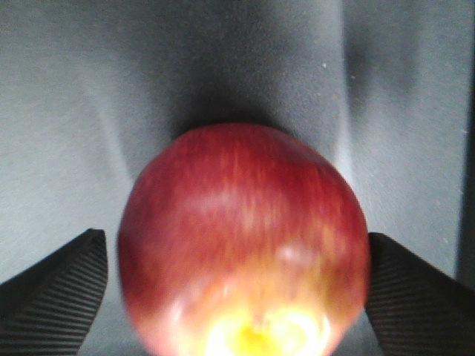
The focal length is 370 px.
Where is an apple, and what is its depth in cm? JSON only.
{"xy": [243, 246], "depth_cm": 9.1}
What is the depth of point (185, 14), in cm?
12.9
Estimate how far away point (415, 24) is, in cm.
13.2
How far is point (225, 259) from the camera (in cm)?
9.1
